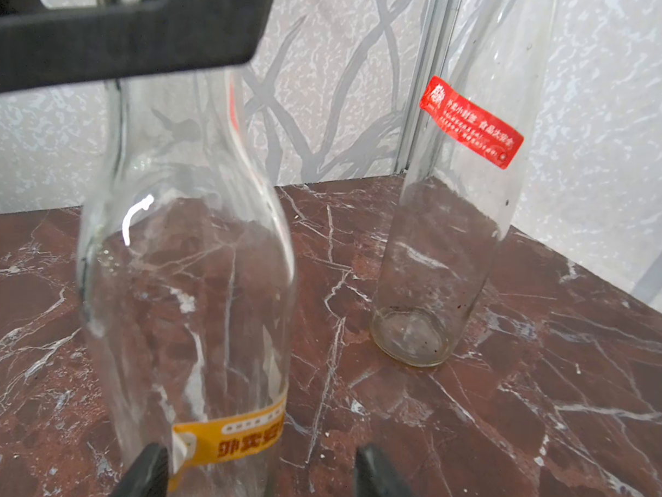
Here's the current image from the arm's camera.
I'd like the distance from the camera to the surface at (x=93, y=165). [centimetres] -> 49.0 cm
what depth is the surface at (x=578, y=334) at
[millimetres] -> 400 mm
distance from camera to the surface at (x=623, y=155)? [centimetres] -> 48.7 cm
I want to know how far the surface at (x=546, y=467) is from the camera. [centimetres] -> 27.6 cm
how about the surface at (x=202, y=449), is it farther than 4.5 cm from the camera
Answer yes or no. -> Yes
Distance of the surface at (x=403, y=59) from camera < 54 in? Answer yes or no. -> Yes
